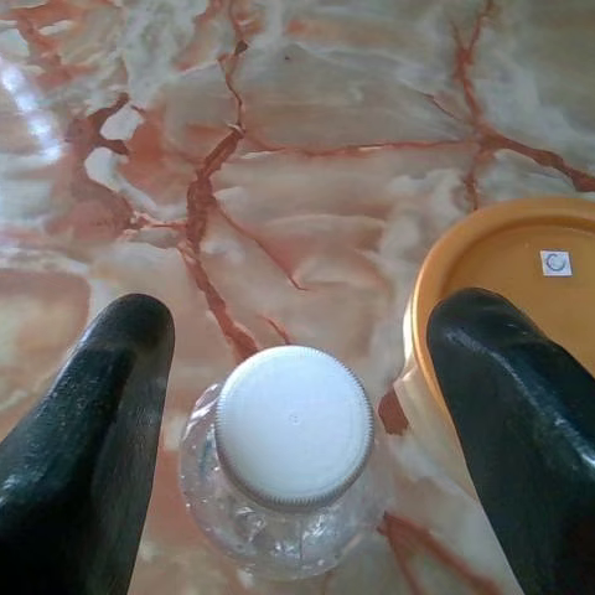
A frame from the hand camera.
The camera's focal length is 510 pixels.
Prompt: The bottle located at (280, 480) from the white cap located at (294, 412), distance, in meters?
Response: 0.012m

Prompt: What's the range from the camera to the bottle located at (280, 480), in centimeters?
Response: 8.4cm

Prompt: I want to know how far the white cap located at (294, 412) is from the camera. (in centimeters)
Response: 8.9cm

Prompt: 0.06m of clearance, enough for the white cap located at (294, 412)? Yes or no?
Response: yes

